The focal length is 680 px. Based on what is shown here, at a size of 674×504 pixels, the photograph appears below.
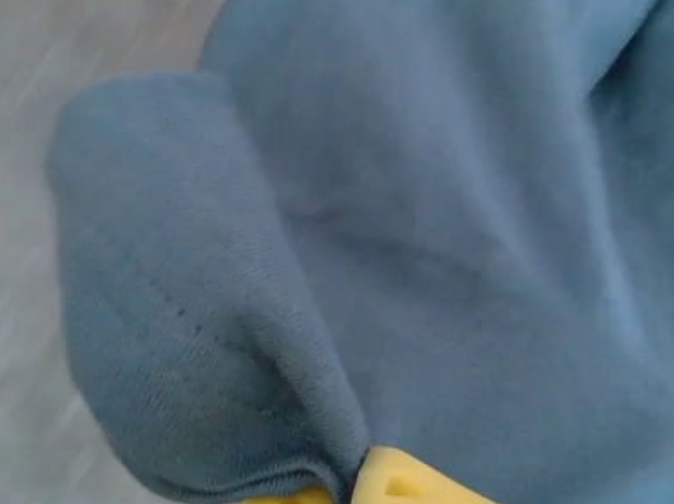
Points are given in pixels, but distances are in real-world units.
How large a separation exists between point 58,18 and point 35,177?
82mm

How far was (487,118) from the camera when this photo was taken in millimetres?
262

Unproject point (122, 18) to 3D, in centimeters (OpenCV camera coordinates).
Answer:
(-11.0, -12.0, 34.5)

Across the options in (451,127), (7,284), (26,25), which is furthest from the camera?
(26,25)

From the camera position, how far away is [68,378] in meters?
0.307

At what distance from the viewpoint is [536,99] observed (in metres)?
0.259

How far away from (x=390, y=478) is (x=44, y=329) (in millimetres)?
260

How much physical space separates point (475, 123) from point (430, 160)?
1.17 inches

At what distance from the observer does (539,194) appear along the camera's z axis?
0.247 meters

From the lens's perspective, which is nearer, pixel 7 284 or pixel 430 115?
pixel 430 115

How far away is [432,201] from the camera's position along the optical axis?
0.238m

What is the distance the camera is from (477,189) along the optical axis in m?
0.240

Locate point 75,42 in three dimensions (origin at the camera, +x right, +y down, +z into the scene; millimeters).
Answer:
(-129, -104, 334)

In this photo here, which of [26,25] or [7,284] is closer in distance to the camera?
[7,284]

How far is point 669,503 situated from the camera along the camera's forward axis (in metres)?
0.204

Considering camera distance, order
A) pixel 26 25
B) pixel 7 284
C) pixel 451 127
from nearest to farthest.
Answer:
pixel 451 127 → pixel 7 284 → pixel 26 25

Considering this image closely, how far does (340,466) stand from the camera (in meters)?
0.086

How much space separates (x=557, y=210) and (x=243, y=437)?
0.181 m

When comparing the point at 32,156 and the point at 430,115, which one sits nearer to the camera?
the point at 430,115

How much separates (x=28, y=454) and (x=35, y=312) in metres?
0.062

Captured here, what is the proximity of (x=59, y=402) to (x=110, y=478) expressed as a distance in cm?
4.1

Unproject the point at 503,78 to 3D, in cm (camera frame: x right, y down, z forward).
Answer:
(6.5, -6.8, 26.6)

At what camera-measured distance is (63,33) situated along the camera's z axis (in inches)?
13.10
